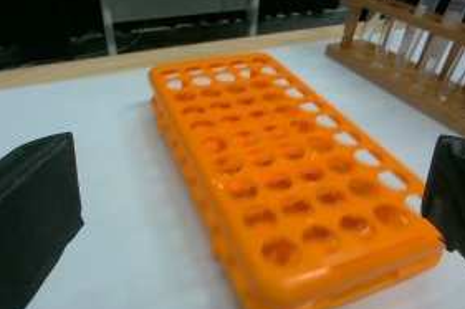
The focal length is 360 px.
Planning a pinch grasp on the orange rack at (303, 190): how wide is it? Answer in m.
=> approx. 0.127 m
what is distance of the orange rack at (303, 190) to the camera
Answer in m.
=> approx. 0.206 m
